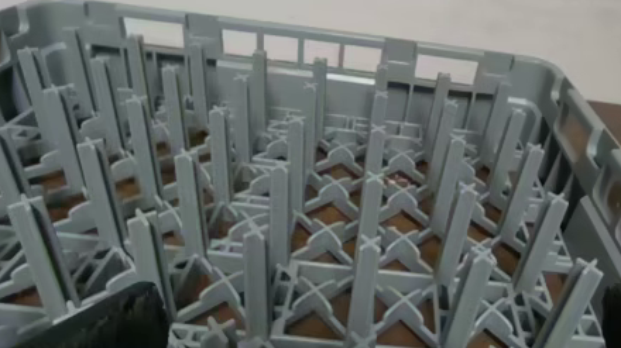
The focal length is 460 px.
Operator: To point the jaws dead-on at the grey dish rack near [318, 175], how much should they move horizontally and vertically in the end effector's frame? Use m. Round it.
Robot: 0.05 to the left / 0.12 down
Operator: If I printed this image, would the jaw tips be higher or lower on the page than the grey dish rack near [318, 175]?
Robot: lower
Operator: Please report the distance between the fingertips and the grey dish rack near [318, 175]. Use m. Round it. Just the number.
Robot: 0.29
